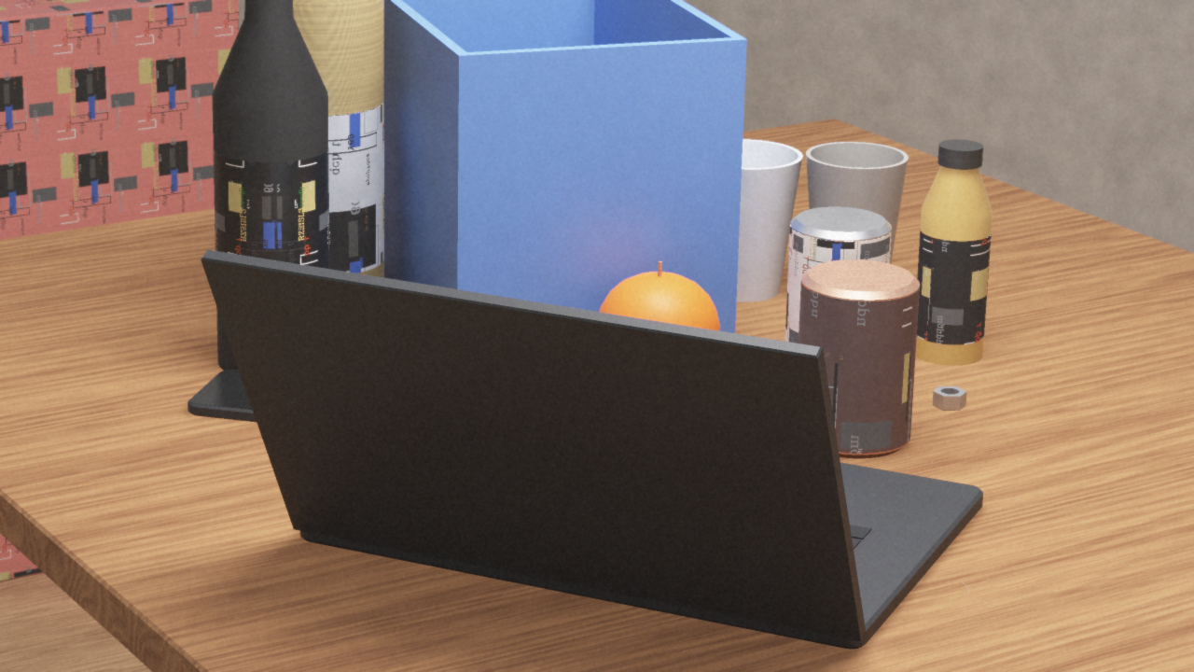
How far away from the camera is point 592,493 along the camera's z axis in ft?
5.099

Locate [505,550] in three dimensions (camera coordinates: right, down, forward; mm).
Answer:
(-51, 119, 1620)

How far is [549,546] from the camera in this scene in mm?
1602

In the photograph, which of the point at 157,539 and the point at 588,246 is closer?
the point at 157,539

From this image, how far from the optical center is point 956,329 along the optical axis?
199.5cm

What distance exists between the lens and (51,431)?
184.6 cm

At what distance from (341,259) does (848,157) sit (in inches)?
15.08

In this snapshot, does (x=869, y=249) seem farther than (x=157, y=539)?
Yes

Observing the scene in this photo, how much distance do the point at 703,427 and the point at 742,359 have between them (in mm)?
62

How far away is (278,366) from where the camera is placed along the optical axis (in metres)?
1.581

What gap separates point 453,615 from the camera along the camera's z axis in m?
1.594

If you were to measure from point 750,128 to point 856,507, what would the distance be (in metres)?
3.857

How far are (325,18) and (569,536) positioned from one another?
1.735 feet

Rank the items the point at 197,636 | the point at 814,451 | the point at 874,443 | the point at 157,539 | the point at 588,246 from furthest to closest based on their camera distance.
1. the point at 588,246
2. the point at 874,443
3. the point at 157,539
4. the point at 197,636
5. the point at 814,451

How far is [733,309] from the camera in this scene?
2.013 m

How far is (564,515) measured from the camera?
1.577 metres

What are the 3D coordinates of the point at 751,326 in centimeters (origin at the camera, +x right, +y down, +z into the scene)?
(11.0, -0.7, 207.4)
